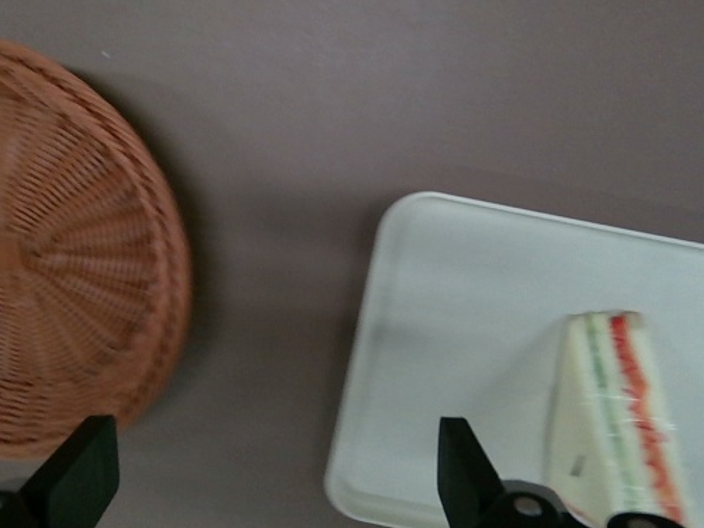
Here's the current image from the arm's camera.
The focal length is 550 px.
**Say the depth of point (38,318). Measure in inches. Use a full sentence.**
The depth at point (38,318) is 15.7 inches.

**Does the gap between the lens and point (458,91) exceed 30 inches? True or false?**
False

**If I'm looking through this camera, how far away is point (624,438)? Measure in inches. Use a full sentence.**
Measured from the camera, point (624,438) is 13.9 inches away.

